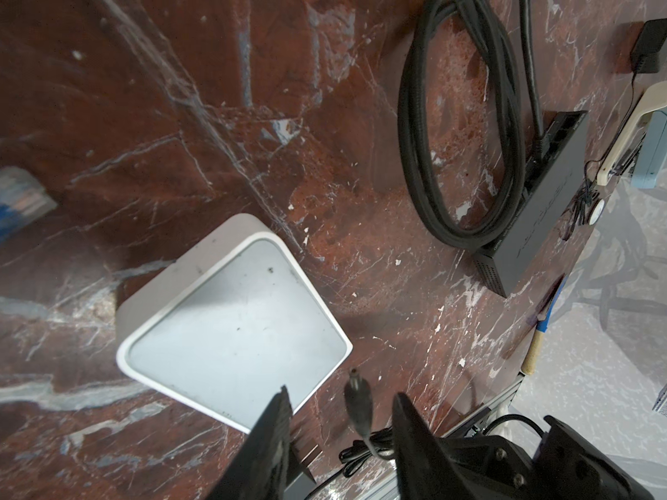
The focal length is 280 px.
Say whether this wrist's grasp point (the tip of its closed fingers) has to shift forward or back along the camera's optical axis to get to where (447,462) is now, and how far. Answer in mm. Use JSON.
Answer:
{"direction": "back", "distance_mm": 31}

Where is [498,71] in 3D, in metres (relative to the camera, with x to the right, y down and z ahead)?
(0.106, -0.107, 0.178)

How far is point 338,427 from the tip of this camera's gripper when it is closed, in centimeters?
18.1

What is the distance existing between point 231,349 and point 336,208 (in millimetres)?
83

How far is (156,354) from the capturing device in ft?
0.339

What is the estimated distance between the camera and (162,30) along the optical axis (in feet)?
0.291

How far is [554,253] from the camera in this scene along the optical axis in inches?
18.09

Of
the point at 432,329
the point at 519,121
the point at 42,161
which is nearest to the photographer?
the point at 42,161

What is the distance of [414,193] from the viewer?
13.4cm

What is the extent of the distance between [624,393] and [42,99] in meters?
0.926

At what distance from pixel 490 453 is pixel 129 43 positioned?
0.262 metres

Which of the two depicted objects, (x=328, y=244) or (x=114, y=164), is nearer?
(x=114, y=164)

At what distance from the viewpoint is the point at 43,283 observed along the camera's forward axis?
0.095 metres

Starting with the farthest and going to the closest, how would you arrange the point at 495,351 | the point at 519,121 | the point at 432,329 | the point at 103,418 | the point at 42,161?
the point at 495,351 → the point at 432,329 → the point at 519,121 → the point at 103,418 → the point at 42,161

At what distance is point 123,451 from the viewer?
135mm

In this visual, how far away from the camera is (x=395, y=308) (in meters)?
0.230

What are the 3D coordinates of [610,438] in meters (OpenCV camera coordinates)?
(0.606, 0.385, 0.597)

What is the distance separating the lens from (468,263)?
281 mm

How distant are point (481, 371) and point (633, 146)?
413 millimetres

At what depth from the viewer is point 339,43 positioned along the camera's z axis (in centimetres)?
12.2

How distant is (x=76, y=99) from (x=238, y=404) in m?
0.125

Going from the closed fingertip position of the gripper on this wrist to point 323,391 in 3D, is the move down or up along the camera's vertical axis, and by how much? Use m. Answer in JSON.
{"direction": "down", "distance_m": 0.049}

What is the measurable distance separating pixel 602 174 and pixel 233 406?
59.3 centimetres

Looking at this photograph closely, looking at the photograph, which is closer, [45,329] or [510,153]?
[45,329]

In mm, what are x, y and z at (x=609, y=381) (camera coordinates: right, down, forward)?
(610, 272, 602)

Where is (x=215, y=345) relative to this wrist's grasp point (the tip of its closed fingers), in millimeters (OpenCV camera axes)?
(-50, -14, 22)

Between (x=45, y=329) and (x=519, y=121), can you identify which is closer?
(x=45, y=329)
